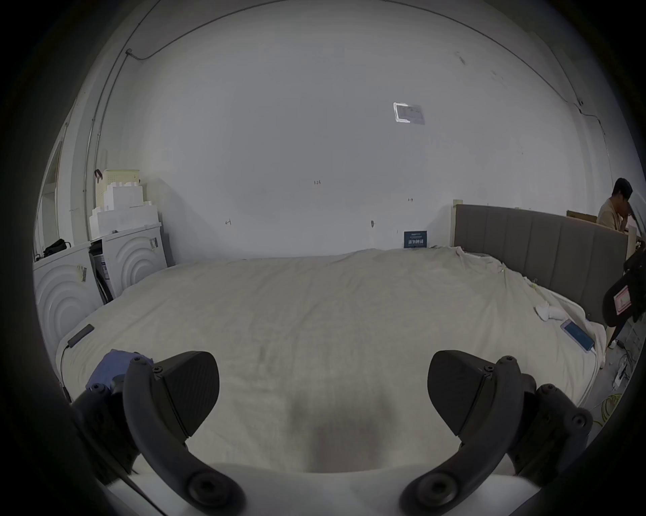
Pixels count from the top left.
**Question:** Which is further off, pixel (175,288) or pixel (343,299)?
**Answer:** pixel (175,288)

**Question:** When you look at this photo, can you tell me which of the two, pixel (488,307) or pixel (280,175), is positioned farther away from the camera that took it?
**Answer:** pixel (280,175)

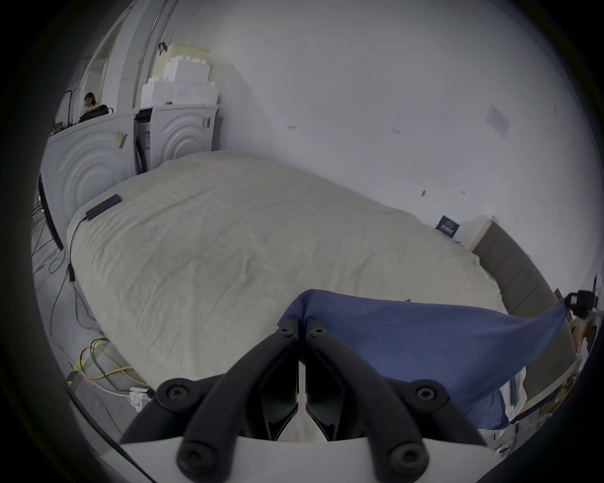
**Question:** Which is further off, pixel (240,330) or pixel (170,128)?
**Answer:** pixel (170,128)

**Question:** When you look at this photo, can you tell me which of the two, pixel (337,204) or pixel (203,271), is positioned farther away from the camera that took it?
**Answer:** pixel (337,204)

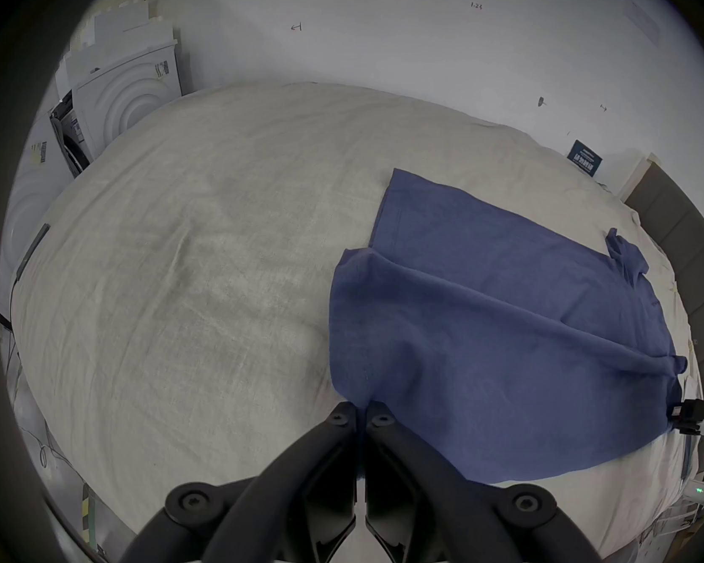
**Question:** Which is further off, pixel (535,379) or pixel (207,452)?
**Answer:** pixel (535,379)

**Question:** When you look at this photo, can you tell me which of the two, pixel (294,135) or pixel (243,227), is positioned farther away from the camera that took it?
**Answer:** pixel (294,135)

